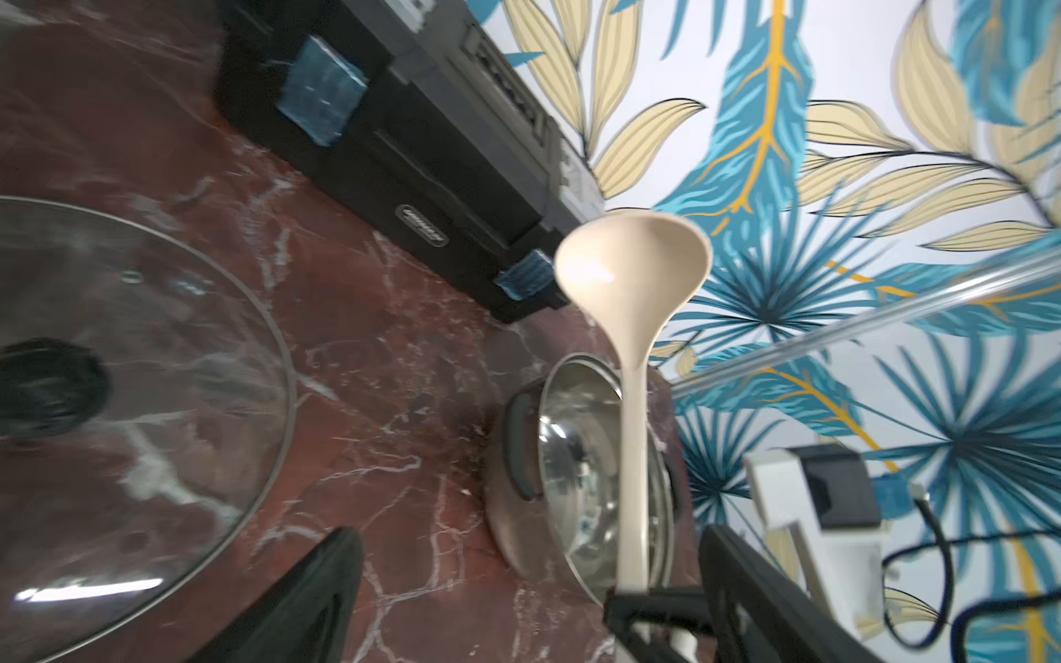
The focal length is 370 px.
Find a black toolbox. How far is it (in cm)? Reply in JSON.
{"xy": [377, 90], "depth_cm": 30.6}
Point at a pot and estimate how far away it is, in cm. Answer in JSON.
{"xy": [554, 438], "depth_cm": 53.7}
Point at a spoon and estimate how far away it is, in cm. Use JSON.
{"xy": [635, 258], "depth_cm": 23.7}
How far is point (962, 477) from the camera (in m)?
0.620
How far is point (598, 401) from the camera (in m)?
0.512
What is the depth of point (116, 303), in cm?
24.7
